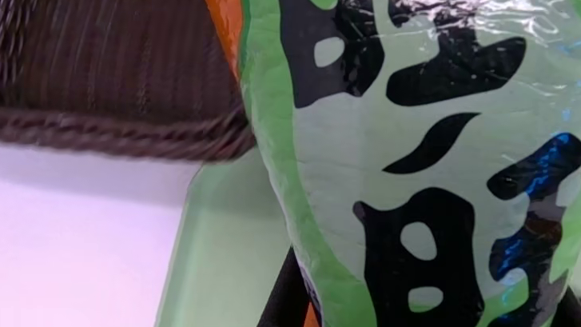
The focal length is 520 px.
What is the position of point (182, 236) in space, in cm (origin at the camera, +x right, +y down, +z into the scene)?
(-6.5, 4.5, 32.9)

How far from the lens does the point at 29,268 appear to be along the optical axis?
37.2 cm

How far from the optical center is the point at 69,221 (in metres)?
0.369

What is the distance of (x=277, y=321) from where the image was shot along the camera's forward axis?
8.7 cm

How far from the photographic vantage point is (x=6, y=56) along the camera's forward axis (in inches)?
15.89

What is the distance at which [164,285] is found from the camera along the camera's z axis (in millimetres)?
325

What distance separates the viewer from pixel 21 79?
39.9cm

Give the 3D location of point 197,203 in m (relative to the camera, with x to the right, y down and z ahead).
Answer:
(-0.056, 0.025, 0.330)

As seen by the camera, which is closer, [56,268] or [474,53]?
[474,53]

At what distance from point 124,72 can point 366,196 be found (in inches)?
13.03

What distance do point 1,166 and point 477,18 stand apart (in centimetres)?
42.3

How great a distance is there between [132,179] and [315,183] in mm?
315

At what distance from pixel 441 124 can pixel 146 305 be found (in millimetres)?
306

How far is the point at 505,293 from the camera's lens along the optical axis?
59mm

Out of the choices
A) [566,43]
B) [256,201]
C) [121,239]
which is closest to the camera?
[566,43]

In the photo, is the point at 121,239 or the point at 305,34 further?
the point at 121,239

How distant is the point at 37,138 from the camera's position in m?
0.256

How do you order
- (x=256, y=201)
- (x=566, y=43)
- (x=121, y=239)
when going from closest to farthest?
1. (x=566, y=43)
2. (x=256, y=201)
3. (x=121, y=239)

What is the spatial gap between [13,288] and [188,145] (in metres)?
0.229

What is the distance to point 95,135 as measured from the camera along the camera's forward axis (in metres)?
0.242

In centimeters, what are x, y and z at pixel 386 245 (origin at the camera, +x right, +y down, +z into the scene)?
(1.1, 1.0, 5.9)

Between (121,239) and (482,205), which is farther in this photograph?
(121,239)

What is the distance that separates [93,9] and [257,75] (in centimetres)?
36.5
